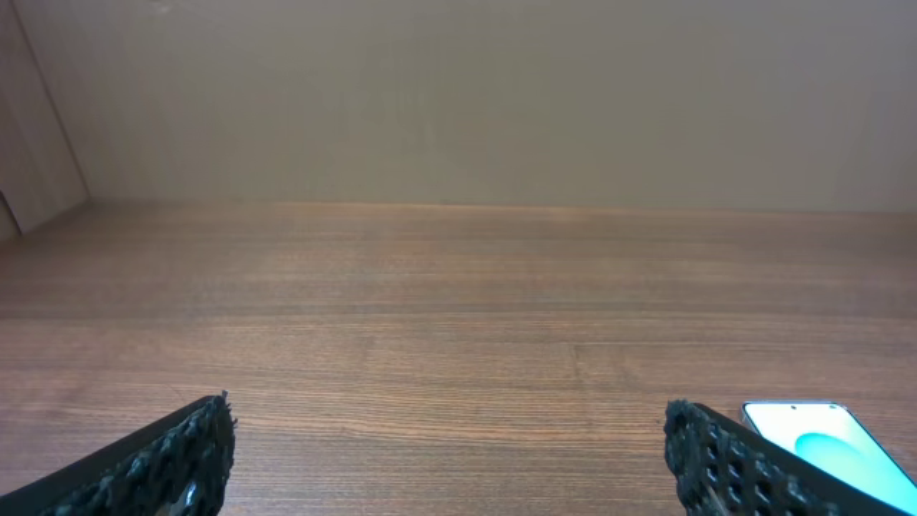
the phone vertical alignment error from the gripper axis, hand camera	down by 159 mm
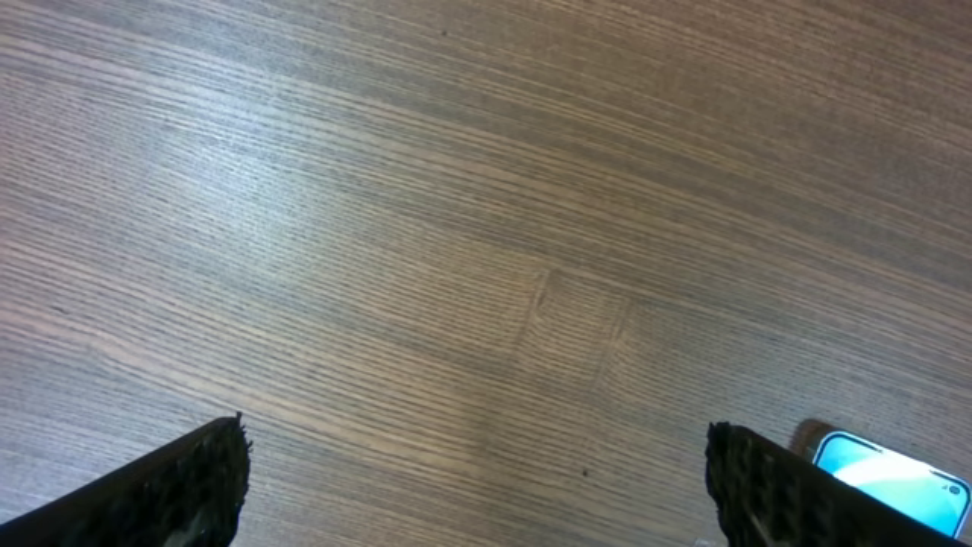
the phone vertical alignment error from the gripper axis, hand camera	down by 104 mm
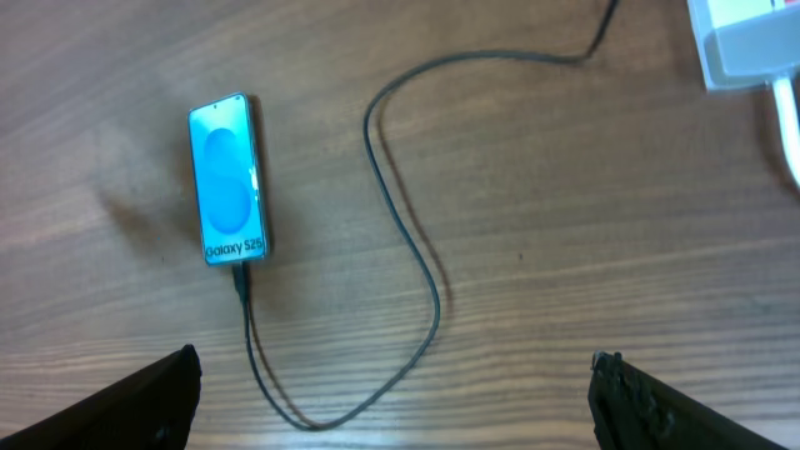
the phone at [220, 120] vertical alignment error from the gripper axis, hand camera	up by 5 mm
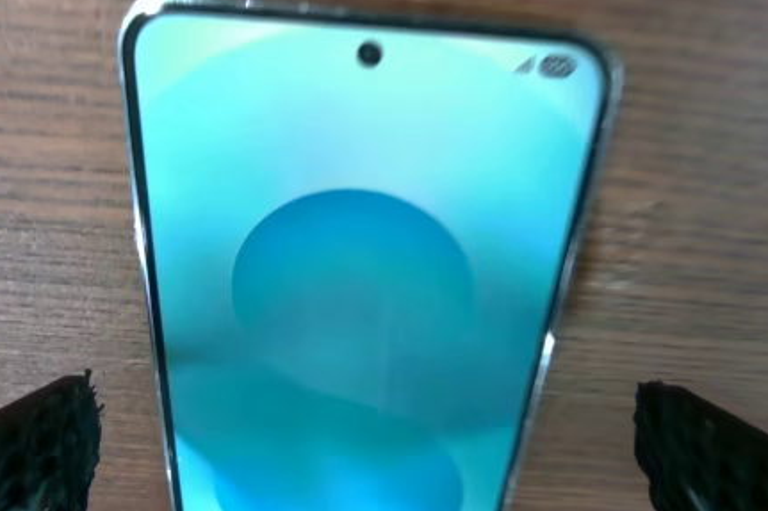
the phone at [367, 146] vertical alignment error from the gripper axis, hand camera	up by 42 mm
